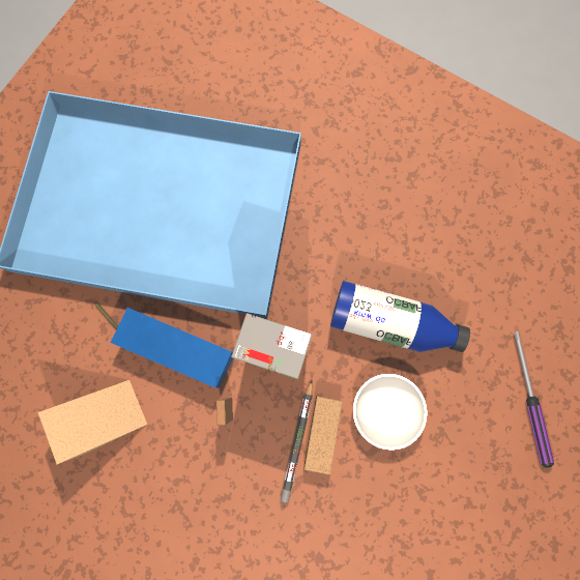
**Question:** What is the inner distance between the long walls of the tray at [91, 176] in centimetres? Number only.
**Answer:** 23.1

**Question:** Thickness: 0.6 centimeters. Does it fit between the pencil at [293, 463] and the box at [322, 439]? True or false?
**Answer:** False

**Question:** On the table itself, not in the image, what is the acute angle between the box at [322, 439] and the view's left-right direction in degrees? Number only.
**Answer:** 79

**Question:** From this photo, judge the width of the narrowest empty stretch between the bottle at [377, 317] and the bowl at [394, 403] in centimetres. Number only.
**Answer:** 3.2

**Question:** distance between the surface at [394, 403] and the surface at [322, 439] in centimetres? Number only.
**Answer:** 9.6

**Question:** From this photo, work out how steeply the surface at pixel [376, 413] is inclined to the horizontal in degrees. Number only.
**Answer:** 0

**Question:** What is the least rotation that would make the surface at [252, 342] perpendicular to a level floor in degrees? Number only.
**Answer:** 90

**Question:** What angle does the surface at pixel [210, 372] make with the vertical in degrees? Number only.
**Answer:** 90

